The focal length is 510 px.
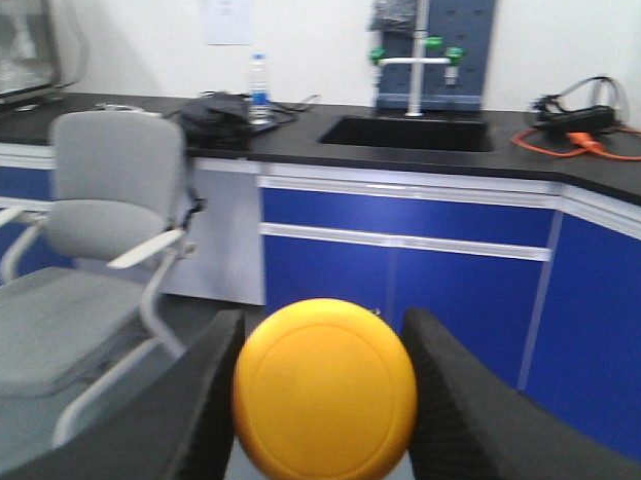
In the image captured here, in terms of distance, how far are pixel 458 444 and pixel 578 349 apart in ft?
4.683

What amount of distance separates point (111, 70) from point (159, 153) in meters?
1.123

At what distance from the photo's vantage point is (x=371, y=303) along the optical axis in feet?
4.970

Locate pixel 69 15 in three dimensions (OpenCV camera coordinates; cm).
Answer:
(-104.2, -93.4, 210.8)

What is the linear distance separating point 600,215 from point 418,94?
854mm

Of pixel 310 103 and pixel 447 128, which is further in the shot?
pixel 310 103

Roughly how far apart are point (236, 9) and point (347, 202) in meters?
1.068

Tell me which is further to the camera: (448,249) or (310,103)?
(310,103)

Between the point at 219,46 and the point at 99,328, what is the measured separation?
130.5 centimetres

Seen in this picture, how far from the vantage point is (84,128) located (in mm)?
1396

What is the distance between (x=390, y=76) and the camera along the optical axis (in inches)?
73.48

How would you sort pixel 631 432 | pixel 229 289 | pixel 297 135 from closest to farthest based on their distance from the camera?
pixel 631 432
pixel 297 135
pixel 229 289

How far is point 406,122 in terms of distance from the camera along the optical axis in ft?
5.711

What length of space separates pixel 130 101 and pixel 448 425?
7.454 ft

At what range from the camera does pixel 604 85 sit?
1.539 m

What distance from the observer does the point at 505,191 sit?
128.4 cm

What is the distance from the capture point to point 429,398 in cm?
9.5

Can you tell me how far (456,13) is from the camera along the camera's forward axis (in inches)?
68.78

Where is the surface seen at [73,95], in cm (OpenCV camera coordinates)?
(-106.6, -62.9, 220.4)

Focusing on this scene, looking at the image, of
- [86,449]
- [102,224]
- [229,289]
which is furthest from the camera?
[229,289]

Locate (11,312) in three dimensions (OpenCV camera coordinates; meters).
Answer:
(-0.761, 0.180, 1.282)

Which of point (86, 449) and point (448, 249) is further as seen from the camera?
point (448, 249)

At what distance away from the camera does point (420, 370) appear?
0.101m
